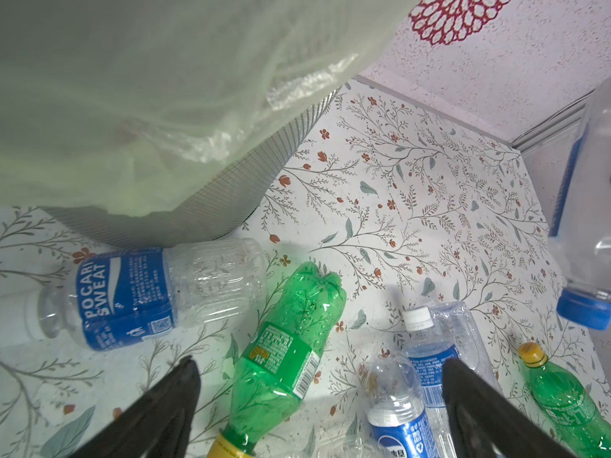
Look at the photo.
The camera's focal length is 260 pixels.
Project the fingertip-to-green bottle at (292, 337) vector onto the approach axis: how long is it? (Unit: centimetres) Format: JSON
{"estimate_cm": 8.3}
lateral delta fingertips to the blue-labelled bottle at (137, 293)
(Unit: centimetres) Format: JSON Count right as positive.
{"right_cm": -12.3}
Follow the gripper's pointing line: does it get within 4 centimeters of the green bottle at (292, 337)? Format: JSON
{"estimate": false}
